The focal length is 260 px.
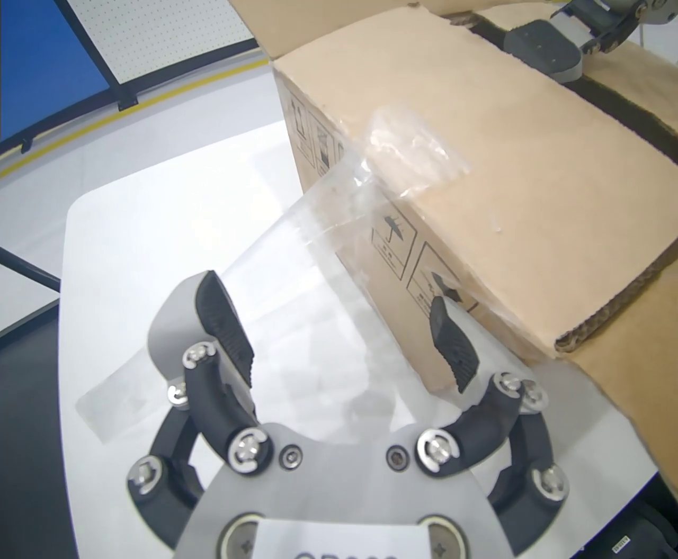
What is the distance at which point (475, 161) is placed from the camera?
0.112 metres

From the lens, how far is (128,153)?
1323 mm

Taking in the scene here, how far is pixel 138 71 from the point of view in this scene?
1509 millimetres

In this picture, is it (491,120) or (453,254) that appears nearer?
(453,254)

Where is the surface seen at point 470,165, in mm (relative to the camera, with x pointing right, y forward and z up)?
(56, 112, 51)

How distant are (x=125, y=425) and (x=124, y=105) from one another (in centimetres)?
224.6

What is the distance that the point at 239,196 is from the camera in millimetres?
329

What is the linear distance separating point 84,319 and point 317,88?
328 millimetres

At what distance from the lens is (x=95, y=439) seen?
205 millimetres

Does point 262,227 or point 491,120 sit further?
point 262,227

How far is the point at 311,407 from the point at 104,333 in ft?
0.759

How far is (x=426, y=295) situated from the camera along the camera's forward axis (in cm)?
14.2

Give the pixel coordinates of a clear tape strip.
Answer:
(318, 254)

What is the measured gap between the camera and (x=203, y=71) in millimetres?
1715

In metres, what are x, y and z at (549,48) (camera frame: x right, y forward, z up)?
(0.138, 0.153, 0.158)

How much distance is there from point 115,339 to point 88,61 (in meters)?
2.184

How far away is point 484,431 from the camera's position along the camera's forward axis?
63 millimetres

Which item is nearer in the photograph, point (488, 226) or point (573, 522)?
point (488, 226)
